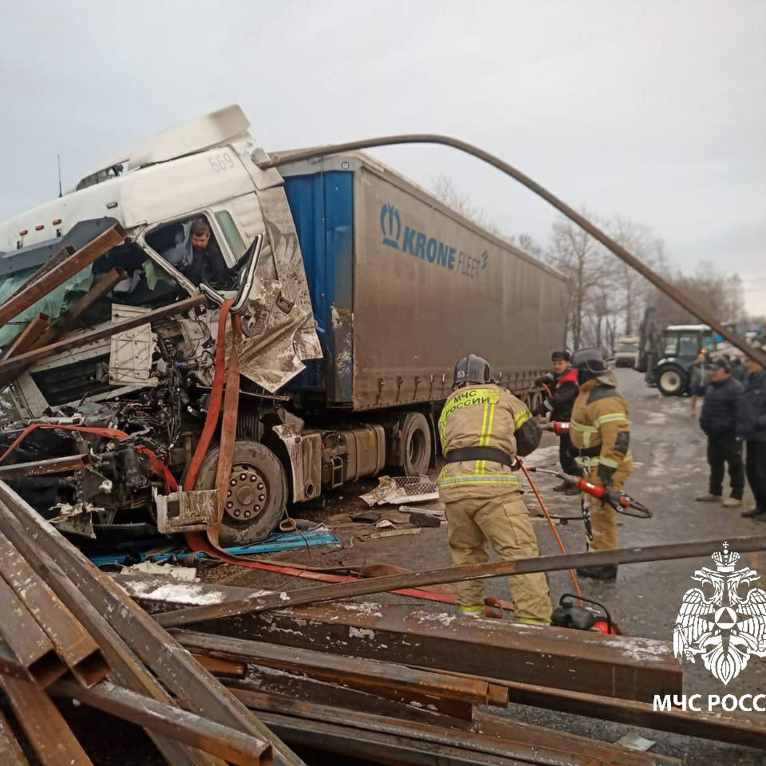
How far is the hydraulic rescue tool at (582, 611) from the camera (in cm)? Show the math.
Edges: (551, 620), (621, 631)
Physical size parallel to the image plane ≈ 37.3 cm
Size in the image = √((621 − 551)² + (631 − 620)²) = 71 px
Focal length ≈ 620 px
Distance from the camera = focal length × physical size ÷ size in the image = 620 × 37.3 ÷ 71 = 325.7 cm
